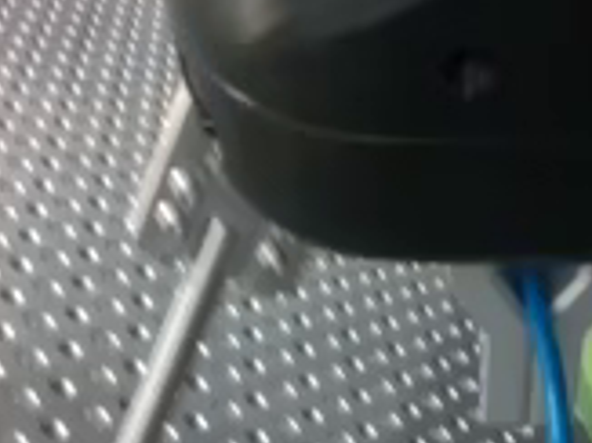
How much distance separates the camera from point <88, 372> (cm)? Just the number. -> 34.8
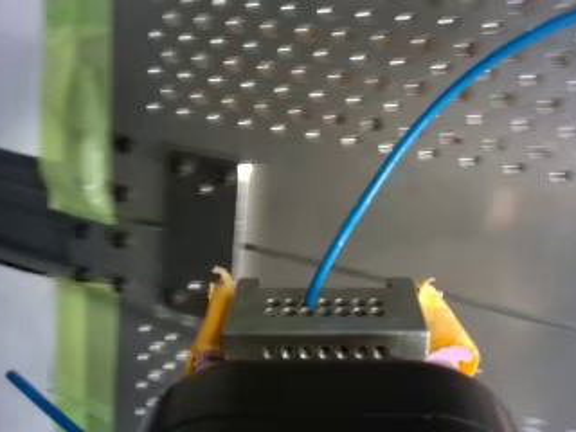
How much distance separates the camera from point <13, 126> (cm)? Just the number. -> 36.3
